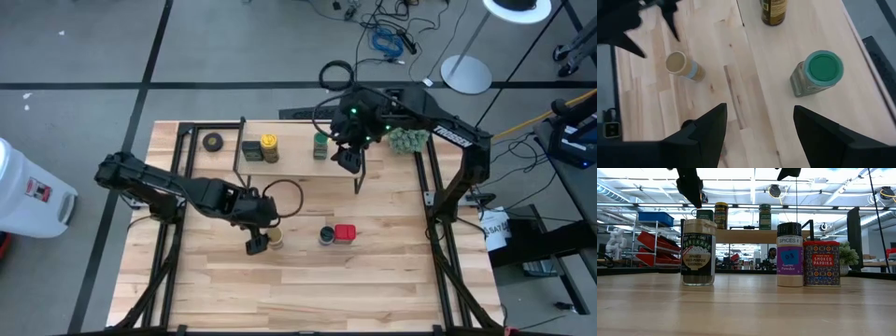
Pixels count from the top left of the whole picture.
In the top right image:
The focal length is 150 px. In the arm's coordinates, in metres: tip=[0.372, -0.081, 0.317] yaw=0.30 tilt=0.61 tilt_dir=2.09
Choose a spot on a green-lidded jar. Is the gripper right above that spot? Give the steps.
Green-lidded jar: at (817, 72)
Going straight down, the gripper lands at: (767, 117)
Gap right in the image ≈ 0.062 m
Gap up in the image ≈ 0.049 m
Image right, in the arm's axes = (cos(yaw), sin(yaw)) = (cos(0.30), sin(0.30)) = (0.955, 0.296)
Image up, in the arm's axes = (-sin(yaw), cos(yaw)) = (-0.296, 0.955)
Move = gap right × image right + gap up × image up = 0.062 × (0.955, 0.296) + 0.049 × (-0.296, 0.955) = (0.045, 0.065) m
New position = tip + move = (0.372, -0.081) + (0.045, 0.065) = (0.417, -0.016) m
Distance to move = √(0.045² + 0.065²) = 0.079 m
Lined up (within 0.02 m)? 0.079 ≥ 0.02, so no
